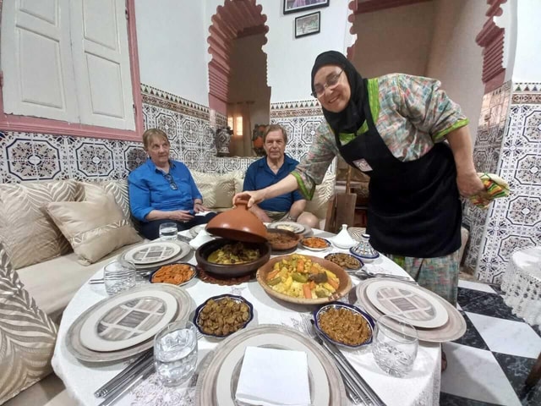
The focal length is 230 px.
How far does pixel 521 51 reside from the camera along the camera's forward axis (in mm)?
1861

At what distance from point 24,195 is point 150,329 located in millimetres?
1503

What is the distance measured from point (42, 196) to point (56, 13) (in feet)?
4.45

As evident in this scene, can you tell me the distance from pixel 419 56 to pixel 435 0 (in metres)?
0.87

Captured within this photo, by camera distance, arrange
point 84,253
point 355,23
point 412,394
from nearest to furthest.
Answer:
point 412,394
point 84,253
point 355,23

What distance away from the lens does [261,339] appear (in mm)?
557

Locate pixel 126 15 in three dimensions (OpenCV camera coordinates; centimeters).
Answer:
(-132, -171, 207)

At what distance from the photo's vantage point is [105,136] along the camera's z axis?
197cm

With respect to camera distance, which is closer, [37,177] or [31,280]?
[31,280]

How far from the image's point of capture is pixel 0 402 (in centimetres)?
61

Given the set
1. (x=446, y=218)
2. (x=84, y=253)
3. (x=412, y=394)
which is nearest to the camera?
(x=412, y=394)

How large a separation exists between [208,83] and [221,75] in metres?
0.28

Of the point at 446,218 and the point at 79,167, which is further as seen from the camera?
the point at 79,167

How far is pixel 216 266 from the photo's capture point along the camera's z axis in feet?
2.65

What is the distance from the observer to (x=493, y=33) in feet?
6.76

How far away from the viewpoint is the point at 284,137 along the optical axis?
2.07 m

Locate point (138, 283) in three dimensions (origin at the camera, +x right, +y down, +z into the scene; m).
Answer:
(-0.50, 0.31, 0.85)

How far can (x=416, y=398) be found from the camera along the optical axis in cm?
45

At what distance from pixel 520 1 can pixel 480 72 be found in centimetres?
83

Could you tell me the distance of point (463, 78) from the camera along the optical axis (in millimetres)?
2965

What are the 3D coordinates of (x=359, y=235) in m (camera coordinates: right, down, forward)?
(0.54, 0.20, 1.38)

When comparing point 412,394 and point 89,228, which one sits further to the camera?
point 89,228

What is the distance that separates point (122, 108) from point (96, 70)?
0.32 metres
